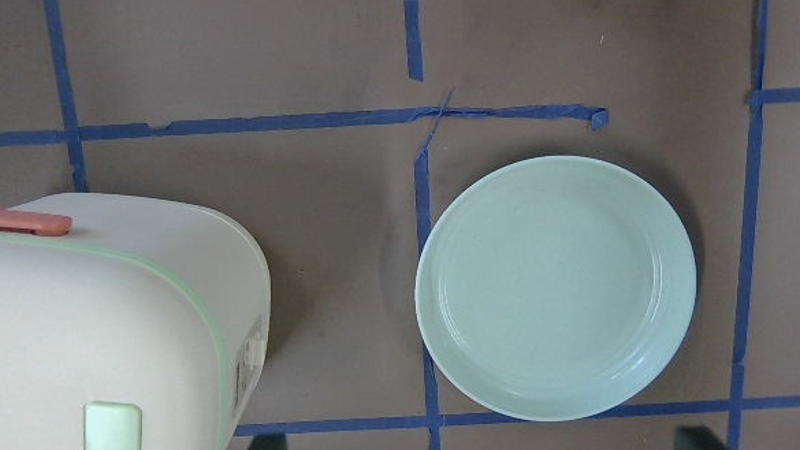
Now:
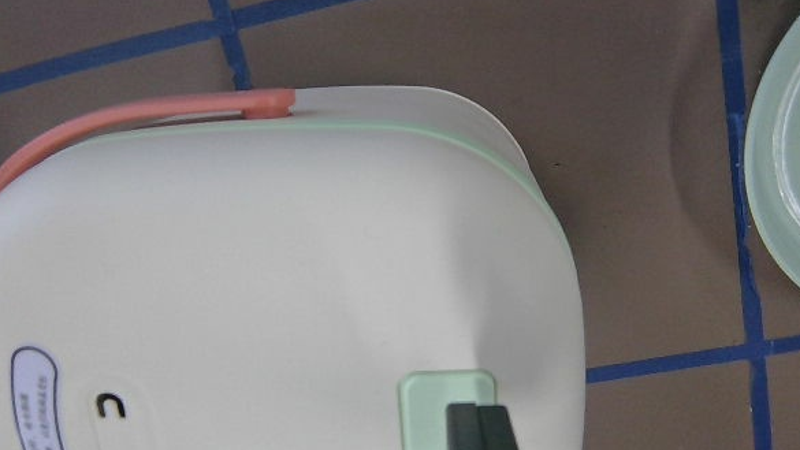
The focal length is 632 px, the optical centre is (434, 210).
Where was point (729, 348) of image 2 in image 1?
[414, 417]
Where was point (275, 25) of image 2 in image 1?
[109, 142]
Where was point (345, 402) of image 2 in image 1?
[52, 413]
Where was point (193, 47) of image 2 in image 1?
[46, 146]
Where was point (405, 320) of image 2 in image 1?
[93, 370]
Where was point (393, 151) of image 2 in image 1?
[107, 272]
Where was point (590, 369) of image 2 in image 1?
[314, 422]
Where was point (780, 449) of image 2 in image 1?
out of view
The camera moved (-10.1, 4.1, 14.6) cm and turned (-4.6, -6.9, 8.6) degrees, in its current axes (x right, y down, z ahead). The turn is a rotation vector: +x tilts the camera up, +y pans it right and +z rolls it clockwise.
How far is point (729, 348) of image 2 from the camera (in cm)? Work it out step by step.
Same point in image 1: (414, 417)
Lens distortion: small
With the camera's turn undone = (414, 417) rotated by (4.6, 6.9, -8.6) degrees = (517, 358)
Parallax in x = 517 - 729 = -212 px
Pixels from centre = 517 - 434 = 83 px
Depth = (focal length · move right - pixels from centre · move ahead) / parallax = (632 · (-10.1) - 83 · 14.6) / (-212) = (-6383.2 - 1211.8) / (-212) = -7595 / (-212) = 35.8 cm
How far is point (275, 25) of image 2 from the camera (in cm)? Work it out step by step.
Same point in image 1: (109, 142)
Lens distortion: small
With the camera's turn undone = (109, 142) rotated by (4.6, 6.9, -8.6) degrees = (188, 137)
Parallax in y = 137 - 25 = 112 px
Pixels from centre = 137 - 210 = -73 px
Depth = (focal length · move down - pixels from centre · move ahead) / parallax = (632 · 4.1 - (-73) · 14.6) / 112 = (2591.2 - (-1065.8)) / 112 = 3657 / 112 = 32.7 cm
